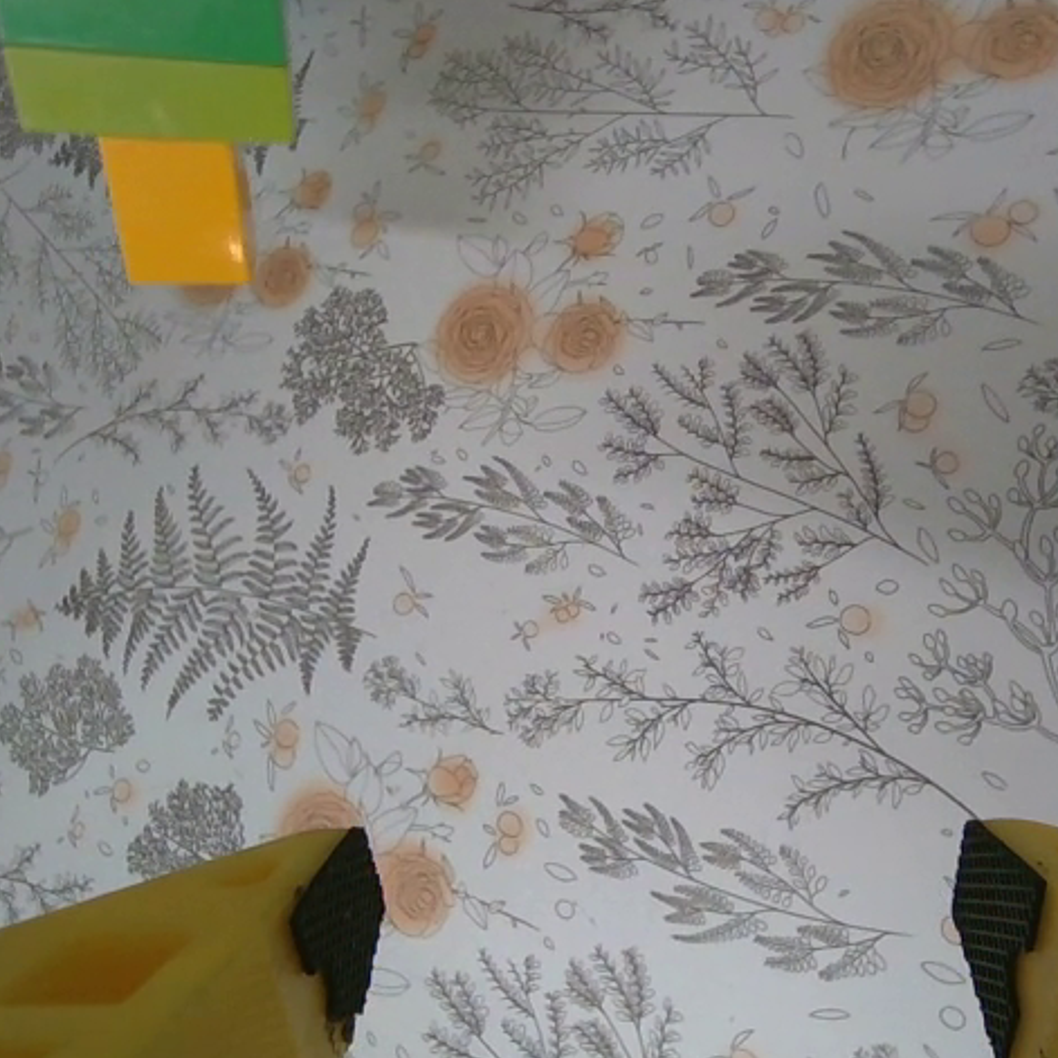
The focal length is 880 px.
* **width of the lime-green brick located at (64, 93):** 2 centimeters
